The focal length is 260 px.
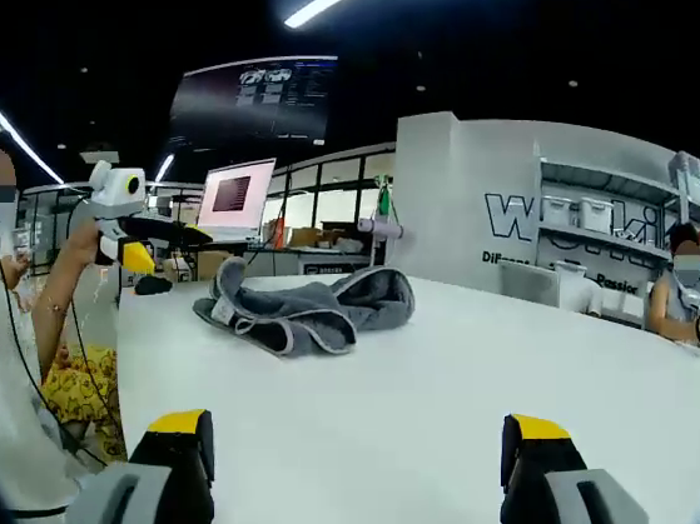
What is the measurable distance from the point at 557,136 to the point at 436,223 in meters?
1.784

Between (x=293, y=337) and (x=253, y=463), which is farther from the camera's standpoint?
(x=293, y=337)

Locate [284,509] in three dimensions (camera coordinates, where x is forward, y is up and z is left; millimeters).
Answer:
(90, -130, 37)

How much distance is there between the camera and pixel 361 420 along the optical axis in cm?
18.5

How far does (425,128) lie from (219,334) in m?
3.114

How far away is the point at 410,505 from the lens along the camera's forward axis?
0.320 feet

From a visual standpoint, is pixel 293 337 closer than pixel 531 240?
Yes

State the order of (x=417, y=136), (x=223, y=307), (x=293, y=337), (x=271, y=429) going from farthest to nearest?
(x=417, y=136), (x=223, y=307), (x=293, y=337), (x=271, y=429)

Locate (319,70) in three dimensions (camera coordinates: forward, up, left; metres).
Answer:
(0.687, 0.627, 0.101)

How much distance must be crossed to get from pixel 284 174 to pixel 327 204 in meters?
1.640

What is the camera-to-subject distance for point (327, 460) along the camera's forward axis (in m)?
0.136

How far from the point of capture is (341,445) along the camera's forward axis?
15.3 centimetres

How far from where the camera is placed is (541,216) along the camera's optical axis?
1.734 meters

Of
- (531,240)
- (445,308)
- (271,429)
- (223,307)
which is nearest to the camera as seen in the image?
(271,429)

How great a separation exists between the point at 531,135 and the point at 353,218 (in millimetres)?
2869

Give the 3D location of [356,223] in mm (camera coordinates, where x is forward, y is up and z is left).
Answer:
(3986, 592, -93)

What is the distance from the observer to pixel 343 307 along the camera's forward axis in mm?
393

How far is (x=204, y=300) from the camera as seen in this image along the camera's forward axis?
1.447 feet

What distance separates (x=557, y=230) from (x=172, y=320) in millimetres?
2322

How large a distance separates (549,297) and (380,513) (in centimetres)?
126.2

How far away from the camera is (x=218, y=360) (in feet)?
0.839

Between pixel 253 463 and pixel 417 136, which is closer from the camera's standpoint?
pixel 253 463

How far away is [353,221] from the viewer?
4.100 meters
